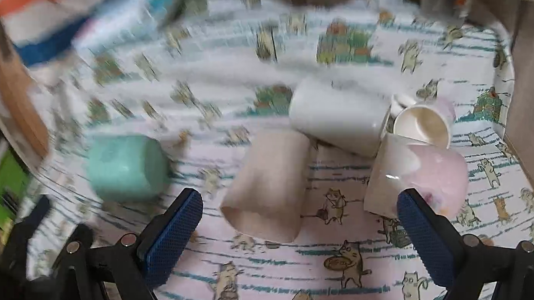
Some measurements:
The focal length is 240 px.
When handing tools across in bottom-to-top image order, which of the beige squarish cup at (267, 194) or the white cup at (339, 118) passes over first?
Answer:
the beige squarish cup
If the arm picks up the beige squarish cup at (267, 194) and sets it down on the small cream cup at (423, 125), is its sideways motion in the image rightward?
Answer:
yes
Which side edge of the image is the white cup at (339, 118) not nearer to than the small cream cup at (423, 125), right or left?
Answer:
right
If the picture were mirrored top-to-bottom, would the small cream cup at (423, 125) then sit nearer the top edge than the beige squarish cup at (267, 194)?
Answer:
no
